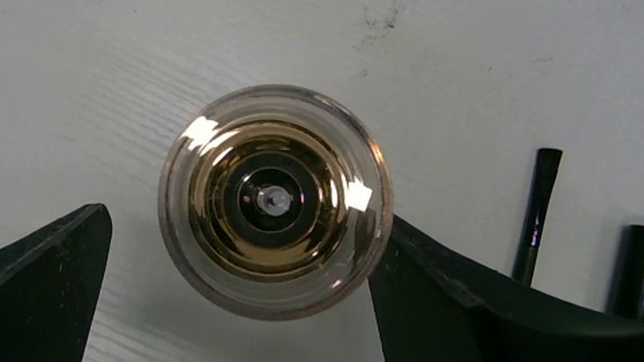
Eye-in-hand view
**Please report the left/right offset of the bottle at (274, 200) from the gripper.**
Right: 0.9 cm.

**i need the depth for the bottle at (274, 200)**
Around 8.6 cm.

